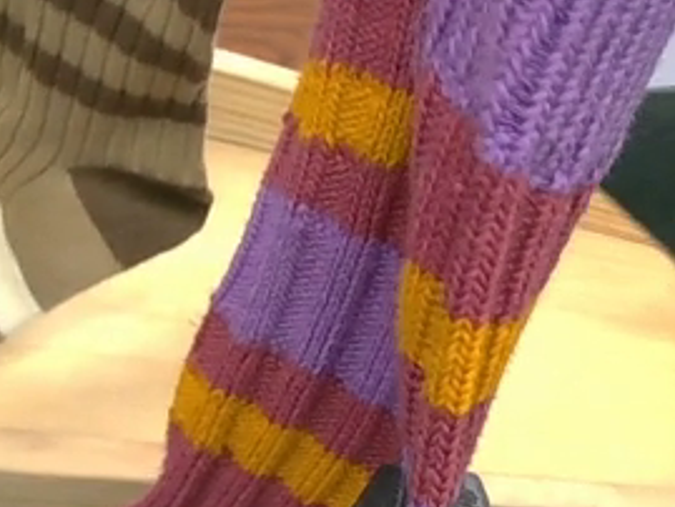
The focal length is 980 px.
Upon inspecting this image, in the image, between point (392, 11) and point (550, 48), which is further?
point (392, 11)

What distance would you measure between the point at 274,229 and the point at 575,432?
40.5cm

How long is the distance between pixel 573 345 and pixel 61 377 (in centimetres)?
28.0

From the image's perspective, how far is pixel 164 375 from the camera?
17.29 inches

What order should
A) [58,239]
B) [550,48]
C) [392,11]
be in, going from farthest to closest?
[58,239]
[392,11]
[550,48]

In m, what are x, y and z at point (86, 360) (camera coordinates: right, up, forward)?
(-0.104, -0.046, 0.430)

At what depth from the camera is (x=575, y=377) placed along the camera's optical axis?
1.759 ft

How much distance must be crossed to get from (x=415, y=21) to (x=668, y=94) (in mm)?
69

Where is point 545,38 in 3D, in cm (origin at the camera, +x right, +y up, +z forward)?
(2.1, 2.1, 9.7)

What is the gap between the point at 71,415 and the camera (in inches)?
16.22

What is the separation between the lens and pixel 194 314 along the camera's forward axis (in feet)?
1.523

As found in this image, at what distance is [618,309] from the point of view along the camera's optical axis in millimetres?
585

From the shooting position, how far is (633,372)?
557mm

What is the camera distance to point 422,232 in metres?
0.115

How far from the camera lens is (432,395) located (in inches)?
4.40

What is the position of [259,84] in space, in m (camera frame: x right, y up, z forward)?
(-0.037, 0.084, 0.513)

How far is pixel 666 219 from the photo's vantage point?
17.5 cm

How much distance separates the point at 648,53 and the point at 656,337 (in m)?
0.520

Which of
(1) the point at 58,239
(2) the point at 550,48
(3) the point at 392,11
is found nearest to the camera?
(2) the point at 550,48

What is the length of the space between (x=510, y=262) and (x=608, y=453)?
439mm

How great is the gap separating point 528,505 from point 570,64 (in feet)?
1.134
